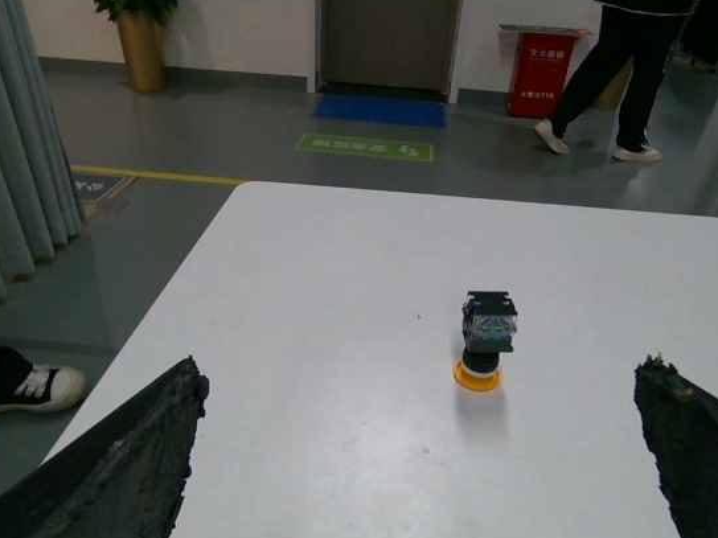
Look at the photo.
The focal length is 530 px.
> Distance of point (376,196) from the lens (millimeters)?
754 millimeters.
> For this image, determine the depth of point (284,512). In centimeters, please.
31.7 centimeters.
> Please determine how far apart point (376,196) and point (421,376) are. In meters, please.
0.378 meters.
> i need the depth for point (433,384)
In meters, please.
0.421 meters.
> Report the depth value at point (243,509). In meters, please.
0.318 meters.
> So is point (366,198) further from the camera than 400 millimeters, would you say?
Yes.
